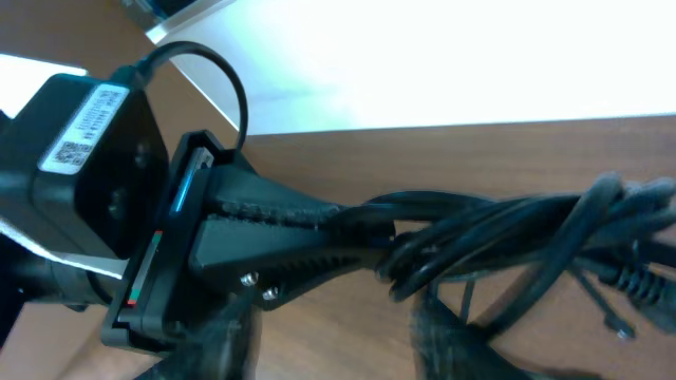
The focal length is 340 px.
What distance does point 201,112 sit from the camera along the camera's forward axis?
1.026 metres

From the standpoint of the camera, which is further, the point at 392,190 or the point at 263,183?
the point at 392,190

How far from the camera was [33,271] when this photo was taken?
0.523 ft

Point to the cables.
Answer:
[507,226]

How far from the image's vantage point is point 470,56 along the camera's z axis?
21.16 inches

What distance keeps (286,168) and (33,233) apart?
0.779m

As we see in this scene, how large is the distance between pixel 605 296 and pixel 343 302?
1.098 feet

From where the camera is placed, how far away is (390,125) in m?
0.761

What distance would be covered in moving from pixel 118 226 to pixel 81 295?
77 mm

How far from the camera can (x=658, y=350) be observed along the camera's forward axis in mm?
328

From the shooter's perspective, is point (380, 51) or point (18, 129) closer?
point (18, 129)

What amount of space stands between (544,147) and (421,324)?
21.76 inches

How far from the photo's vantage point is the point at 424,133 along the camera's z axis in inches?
27.39

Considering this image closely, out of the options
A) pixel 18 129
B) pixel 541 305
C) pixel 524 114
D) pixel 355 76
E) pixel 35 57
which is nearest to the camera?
pixel 18 129

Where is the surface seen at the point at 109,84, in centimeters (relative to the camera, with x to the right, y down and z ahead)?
(-6.5, -3.0, 9.8)

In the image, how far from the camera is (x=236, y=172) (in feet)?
0.491

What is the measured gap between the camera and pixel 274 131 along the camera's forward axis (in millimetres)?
1026

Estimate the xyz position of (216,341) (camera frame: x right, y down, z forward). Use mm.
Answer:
(-24, 30, 67)
